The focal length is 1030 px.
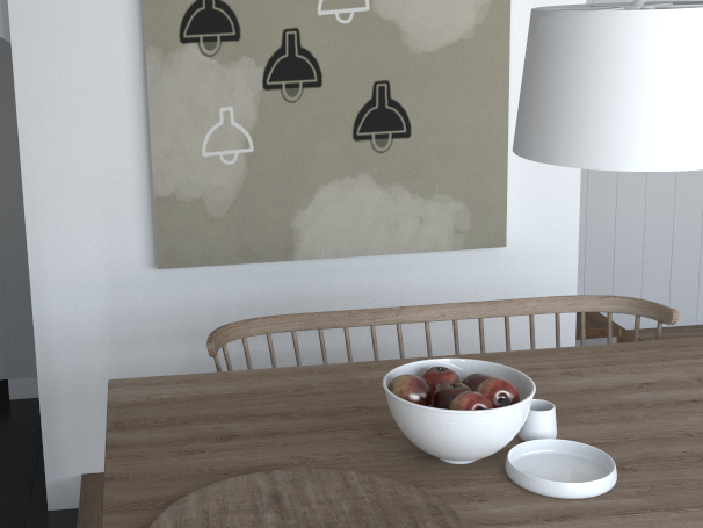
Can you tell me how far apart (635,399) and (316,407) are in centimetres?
76

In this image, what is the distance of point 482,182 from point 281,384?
1475 mm

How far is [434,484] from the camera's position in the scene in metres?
2.13

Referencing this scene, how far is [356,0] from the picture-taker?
141 inches

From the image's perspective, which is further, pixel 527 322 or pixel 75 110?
pixel 527 322

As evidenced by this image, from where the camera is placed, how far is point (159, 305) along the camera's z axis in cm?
375

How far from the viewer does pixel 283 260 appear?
148 inches

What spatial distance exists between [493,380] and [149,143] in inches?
73.4

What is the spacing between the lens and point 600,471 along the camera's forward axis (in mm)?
2195

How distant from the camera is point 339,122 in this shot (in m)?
3.67

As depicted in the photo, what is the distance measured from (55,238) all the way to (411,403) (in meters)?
1.94

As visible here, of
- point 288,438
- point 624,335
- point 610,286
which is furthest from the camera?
point 610,286

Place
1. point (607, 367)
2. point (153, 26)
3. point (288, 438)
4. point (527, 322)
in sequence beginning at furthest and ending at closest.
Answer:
1. point (527, 322)
2. point (153, 26)
3. point (607, 367)
4. point (288, 438)

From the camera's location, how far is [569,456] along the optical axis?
2.26 meters

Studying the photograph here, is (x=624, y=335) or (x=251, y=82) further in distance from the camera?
(x=624, y=335)

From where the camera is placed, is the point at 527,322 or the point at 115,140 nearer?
the point at 115,140

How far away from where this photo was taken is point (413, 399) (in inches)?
86.2

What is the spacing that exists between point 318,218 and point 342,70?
1.77 feet

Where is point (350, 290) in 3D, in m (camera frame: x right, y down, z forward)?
(0.00, 0.10, 3.90)

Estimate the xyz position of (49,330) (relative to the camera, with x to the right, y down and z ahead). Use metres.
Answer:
(-1.11, 0.25, 3.68)

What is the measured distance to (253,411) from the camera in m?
2.50

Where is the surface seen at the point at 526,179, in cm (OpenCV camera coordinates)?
(64, -32, 394)

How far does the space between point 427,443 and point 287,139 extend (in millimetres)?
1743
